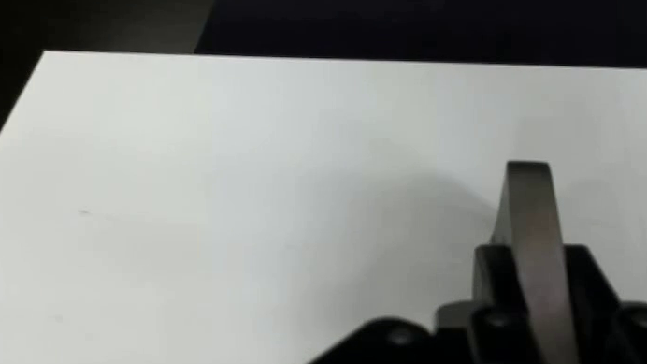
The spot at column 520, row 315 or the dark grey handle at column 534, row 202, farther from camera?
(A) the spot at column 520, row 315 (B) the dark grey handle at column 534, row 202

B

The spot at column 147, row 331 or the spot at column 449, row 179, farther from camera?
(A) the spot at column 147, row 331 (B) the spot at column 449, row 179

B

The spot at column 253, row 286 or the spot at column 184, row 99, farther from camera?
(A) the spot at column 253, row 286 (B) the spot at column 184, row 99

B

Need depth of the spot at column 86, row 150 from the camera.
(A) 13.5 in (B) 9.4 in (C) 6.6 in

B

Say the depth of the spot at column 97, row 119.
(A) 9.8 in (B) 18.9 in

A

